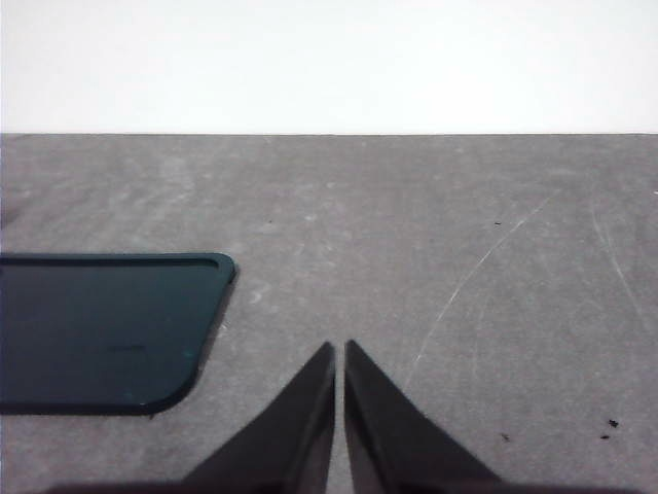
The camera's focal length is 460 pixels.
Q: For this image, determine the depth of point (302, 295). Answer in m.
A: 0.359
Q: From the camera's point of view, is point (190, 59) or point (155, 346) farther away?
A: point (190, 59)
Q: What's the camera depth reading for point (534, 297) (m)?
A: 0.354
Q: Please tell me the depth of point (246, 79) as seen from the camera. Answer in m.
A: 0.669
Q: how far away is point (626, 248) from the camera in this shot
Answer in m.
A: 0.415
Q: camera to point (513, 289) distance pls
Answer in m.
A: 0.364
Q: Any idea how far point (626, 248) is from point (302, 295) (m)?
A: 0.292
